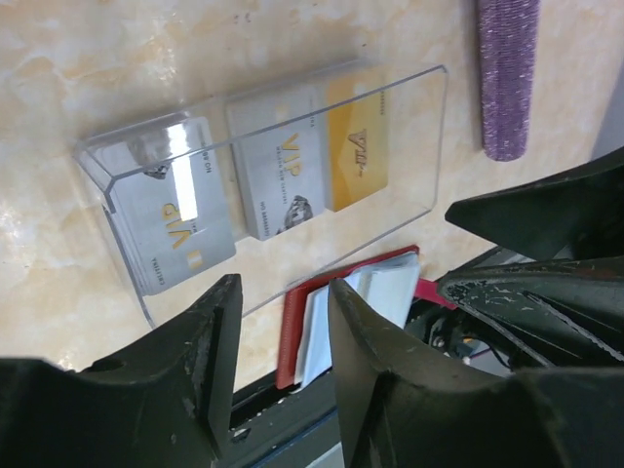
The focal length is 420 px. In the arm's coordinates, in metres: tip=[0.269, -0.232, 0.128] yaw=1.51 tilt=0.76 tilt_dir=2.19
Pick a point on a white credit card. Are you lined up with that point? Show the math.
White credit card: at (279, 155)
Where the gripper would land if lowered straight down: (172, 210)
Error right in the image ≈ 0.070 m
Error up in the image ≈ 0.019 m
Image right, in the arm's axes = (cos(yaw), sin(yaw)) = (cos(1.51), sin(1.51)) = (0.061, 0.998)
Image up, in the arm's axes = (-sin(yaw), cos(yaw)) = (-0.998, 0.061)
Move = error right × image right + error up × image up = 0.070 × (0.061, 0.998) + 0.019 × (-0.998, 0.061) = (-0.015, 0.071) m
Goal = tip + move = (0.269, -0.232) + (-0.015, 0.071) = (0.254, -0.161) m
Length of the move = √((-0.015)² + 0.071²) = 0.073 m
Lined up (within 0.02 m)? 0.073 ≥ 0.02, so no
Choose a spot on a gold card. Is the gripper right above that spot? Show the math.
Gold card: at (359, 145)
Where the gripper would land if lowered straight down: (172, 210)
Error right in the image ≈ 0.127 m
Error up in the image ≈ 0.020 m
Image right, in the arm's axes = (cos(yaw), sin(yaw)) = (cos(1.51), sin(1.51)) = (0.061, 0.998)
Image up, in the arm's axes = (-sin(yaw), cos(yaw)) = (-0.998, 0.061)
Move = error right × image right + error up × image up = 0.127 × (0.061, 0.998) + 0.020 × (-0.998, 0.061) = (-0.012, 0.128) m
Goal = tip + move = (0.269, -0.232) + (-0.012, 0.128) = (0.257, -0.104) m
Length of the move = √((-0.012)² + 0.128²) = 0.129 m
Lined up (within 0.02 m)? 0.129 ≥ 0.02, so no
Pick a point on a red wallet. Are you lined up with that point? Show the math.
Red wallet: at (296, 294)
Where the gripper would land if lowered straight down: (172, 210)
Error right in the image ≈ 0.100 m
Error up in the image ≈ -0.098 m
Image right, in the arm's axes = (cos(yaw), sin(yaw)) = (cos(1.51), sin(1.51)) = (0.061, 0.998)
Image up, in the arm's axes = (-sin(yaw), cos(yaw)) = (-0.998, 0.061)
Move = error right × image right + error up × image up = 0.100 × (0.061, 0.998) + (-0.098) × (-0.998, 0.061) = (0.104, 0.094) m
Goal = tip + move = (0.269, -0.232) + (0.104, 0.094) = (0.373, -0.138) m
Length of the move = √(0.104² + 0.094²) = 0.140 m
Lined up (within 0.02 m)? 0.140 ≥ 0.02, so no
